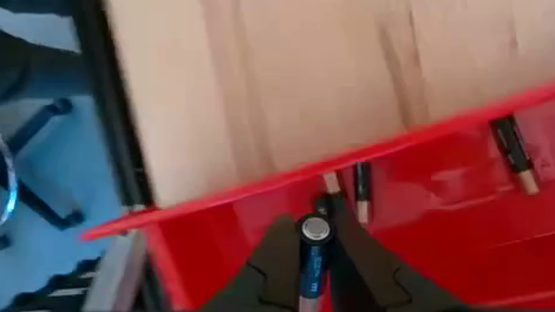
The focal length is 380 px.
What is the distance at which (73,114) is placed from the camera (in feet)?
4.123

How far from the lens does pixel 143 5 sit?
0.258m

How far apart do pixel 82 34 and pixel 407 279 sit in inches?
11.15

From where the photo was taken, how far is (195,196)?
0.269m

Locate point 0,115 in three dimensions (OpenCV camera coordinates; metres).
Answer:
(-0.982, -0.144, 1.351)

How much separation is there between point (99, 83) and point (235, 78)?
10.3 cm

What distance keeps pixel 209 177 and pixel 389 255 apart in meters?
0.198

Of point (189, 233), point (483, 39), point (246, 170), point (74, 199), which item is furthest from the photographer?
point (74, 199)

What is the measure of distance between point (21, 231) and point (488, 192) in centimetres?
161.3

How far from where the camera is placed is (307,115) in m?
0.236

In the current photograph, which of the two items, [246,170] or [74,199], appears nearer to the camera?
[246,170]

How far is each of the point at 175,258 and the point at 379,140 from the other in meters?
0.133

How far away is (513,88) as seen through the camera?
20.1 centimetres

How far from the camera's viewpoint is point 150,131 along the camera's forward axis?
0.890 ft

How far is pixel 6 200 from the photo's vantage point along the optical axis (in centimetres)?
135.9

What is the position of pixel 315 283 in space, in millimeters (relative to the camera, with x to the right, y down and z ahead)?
(10, 33, 97)

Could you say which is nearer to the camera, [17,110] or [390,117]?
[390,117]

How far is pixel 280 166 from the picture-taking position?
0.246 meters

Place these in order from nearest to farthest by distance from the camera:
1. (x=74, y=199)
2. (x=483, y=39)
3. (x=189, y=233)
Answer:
(x=483, y=39) < (x=189, y=233) < (x=74, y=199)

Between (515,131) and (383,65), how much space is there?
0.255 ft

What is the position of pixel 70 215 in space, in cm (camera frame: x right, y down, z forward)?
(-71.4, 20.6, 131.0)

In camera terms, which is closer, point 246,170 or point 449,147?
point 449,147

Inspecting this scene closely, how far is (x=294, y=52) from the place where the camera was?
232mm
